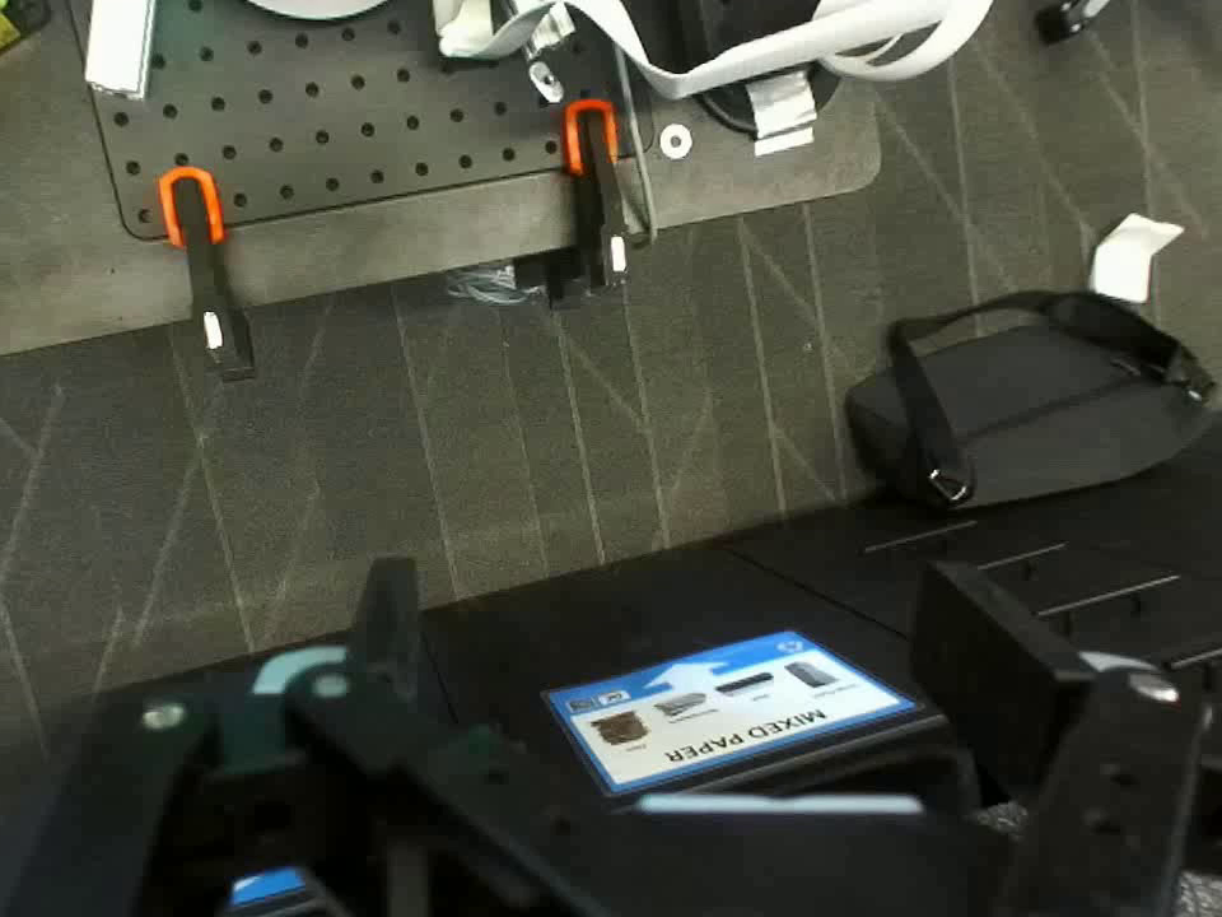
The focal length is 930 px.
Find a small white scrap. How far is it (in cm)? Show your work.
Position in the image: (1136, 259)
Opposite edges: (1098, 239), (1153, 267)
Size in the image = √((1153 - 1098)² + (267 - 239)²) = 62 px
Actual size ≈ 10.2 cm
Distance = focal length · actual size / size in the image = 930 · 10.2 / 62 = 153.0 cm
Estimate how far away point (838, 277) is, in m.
1.42
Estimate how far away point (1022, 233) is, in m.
1.46
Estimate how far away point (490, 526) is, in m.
1.37
